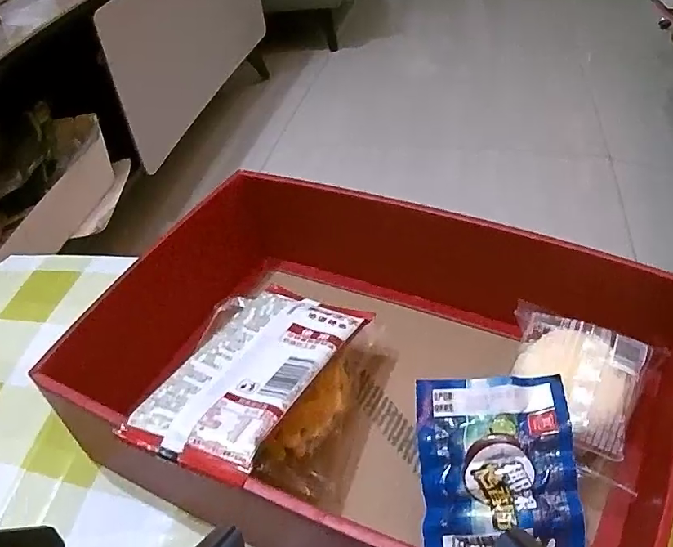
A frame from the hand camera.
Q: how far away is the spot at pixel (37, 283) from the camera in this shot
a: 27.6 inches
b: 6.8 inches
c: 10.9 inches
d: 17.3 inches
A: d: 17.3 inches
Q: So how far away from us is the spot at pixel (381, 82) in this picture?
a: 48.9 inches
b: 19.1 inches
c: 30.6 inches
A: a: 48.9 inches
Q: The spot at pixel (377, 165) is further than the spot at pixel (198, 387) by how much?
a: 17.8 inches
b: 10.8 inches
c: 29.3 inches
A: c: 29.3 inches
Q: farther from camera: the spot at pixel (262, 235) or the spot at pixel (507, 488)?
a: the spot at pixel (262, 235)
b: the spot at pixel (507, 488)
A: a: the spot at pixel (262, 235)
Q: What depth would a depth sensor at the camera report for the spot at pixel (130, 322)?
a: 6.8 inches
b: 3.7 inches
c: 22.9 inches
d: 12.5 inches
A: d: 12.5 inches
